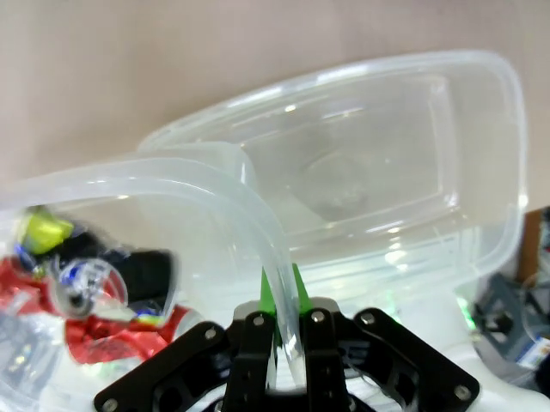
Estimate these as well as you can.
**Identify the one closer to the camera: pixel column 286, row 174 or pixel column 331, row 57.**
Pixel column 331, row 57.

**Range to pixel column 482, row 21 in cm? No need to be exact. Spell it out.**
Twenty-four centimetres.

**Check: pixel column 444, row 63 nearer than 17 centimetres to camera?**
No.

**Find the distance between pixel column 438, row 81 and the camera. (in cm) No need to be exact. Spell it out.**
Twenty-seven centimetres.

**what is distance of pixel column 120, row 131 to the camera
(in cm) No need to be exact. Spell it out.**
Thirty-one centimetres.

